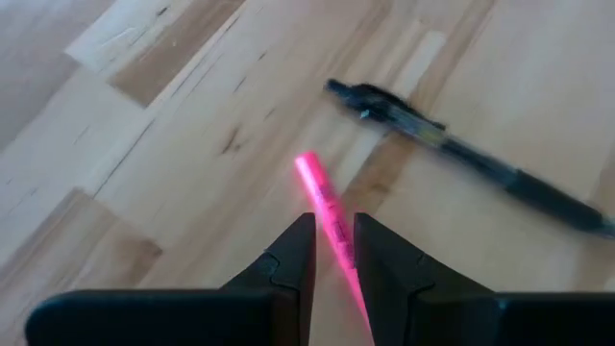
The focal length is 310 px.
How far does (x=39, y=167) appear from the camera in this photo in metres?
0.119

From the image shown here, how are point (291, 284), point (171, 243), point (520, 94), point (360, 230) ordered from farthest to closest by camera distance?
point (520, 94) > point (171, 243) > point (360, 230) > point (291, 284)

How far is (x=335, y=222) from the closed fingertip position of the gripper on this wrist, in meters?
0.014

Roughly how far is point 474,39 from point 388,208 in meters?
0.095

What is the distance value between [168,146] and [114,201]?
0.029 meters

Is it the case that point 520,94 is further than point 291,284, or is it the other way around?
point 520,94

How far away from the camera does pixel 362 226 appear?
0.317ft

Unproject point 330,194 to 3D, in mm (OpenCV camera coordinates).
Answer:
(8, 8, 127)

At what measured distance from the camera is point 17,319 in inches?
4.30

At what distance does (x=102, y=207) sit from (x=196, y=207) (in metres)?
0.035

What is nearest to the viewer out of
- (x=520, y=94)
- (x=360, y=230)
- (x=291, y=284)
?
(x=291, y=284)

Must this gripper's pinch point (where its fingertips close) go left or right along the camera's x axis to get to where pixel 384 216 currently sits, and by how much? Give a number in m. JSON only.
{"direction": "right", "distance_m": 0.021}

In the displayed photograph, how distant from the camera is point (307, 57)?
0.139 metres

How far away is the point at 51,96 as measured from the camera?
0.125 m

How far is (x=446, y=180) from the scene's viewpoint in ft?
0.445

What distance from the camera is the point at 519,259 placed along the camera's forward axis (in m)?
0.133

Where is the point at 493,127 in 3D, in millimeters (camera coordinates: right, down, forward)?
(85, -22, 143)

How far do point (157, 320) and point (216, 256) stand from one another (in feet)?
0.293

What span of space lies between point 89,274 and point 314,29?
0.136 meters

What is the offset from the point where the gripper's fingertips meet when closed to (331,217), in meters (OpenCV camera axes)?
(-0.002, -0.002, 0.014)

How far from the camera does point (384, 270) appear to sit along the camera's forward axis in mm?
79

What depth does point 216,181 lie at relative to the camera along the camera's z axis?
12.5 centimetres

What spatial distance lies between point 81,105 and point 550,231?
207 mm

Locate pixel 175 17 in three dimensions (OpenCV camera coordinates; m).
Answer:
(-0.059, -0.070, 0.136)

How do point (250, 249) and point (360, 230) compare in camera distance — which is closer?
point (360, 230)

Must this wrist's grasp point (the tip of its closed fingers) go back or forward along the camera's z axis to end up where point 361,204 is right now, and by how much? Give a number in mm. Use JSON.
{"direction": "forward", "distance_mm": 20}

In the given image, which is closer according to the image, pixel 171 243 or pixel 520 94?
pixel 171 243
